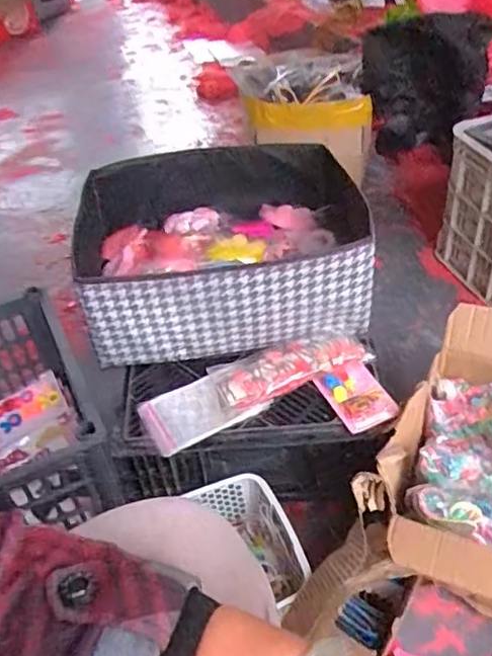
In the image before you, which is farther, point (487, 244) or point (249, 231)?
point (487, 244)

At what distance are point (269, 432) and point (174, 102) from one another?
1.697 m

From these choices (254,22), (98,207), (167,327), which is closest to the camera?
(167,327)

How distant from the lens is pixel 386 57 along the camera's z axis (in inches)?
53.34

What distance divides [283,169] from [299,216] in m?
0.107

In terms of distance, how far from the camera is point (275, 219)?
1043mm

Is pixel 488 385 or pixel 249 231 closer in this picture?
pixel 488 385

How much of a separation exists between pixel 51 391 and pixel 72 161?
104.5cm

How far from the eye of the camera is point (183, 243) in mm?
981

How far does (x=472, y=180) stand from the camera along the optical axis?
3.810 ft

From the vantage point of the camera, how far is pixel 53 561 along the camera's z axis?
12.57 inches

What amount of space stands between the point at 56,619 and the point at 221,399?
532 millimetres

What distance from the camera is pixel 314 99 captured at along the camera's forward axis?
4.505 ft

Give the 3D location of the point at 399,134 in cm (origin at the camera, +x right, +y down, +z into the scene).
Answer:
(39.9, -50.4, 154.6)

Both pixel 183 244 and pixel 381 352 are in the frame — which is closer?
pixel 183 244

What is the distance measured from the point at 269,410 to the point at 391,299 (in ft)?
1.811

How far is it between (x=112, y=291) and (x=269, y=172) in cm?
45.1

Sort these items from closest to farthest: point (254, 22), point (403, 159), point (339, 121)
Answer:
point (339, 121), point (403, 159), point (254, 22)

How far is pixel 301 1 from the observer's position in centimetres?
223.7

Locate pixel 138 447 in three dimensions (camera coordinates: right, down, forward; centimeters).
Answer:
(-14.6, 16.2, 80.8)

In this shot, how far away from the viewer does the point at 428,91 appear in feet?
4.758

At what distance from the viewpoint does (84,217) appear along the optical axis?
43.48 inches

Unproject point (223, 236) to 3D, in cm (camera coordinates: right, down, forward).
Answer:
(-3.8, -15.3, 99.7)
